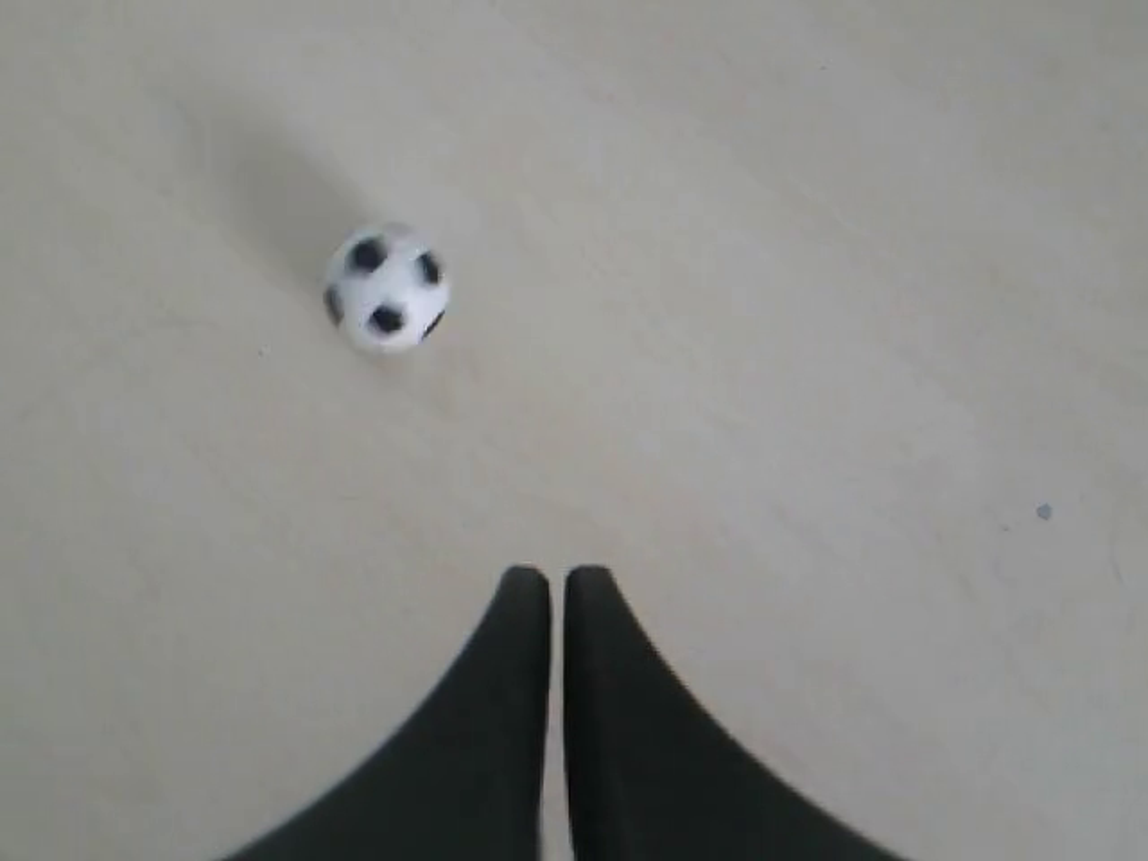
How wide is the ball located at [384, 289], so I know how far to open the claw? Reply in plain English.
The real width of the ball located at [384, 289] is roughly 0.038 m.

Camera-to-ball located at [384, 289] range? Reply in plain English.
Measured from the camera, the ball located at [384, 289] is 0.261 m away.

